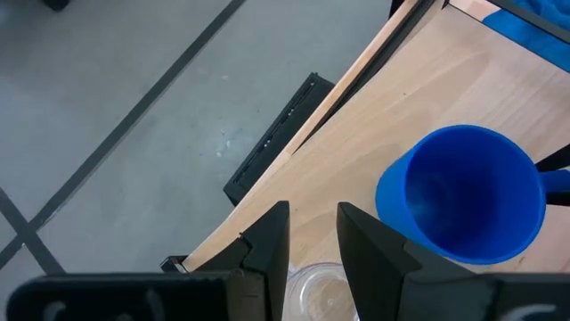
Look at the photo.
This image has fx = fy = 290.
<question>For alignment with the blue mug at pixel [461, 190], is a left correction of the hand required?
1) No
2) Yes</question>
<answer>1) No</answer>
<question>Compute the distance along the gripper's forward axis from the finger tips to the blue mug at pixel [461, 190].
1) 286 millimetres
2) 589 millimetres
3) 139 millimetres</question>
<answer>3) 139 millimetres</answer>
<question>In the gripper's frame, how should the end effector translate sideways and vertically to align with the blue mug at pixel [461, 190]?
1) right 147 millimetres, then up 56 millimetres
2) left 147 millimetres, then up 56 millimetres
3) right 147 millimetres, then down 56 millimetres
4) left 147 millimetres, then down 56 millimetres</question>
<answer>3) right 147 millimetres, then down 56 millimetres</answer>
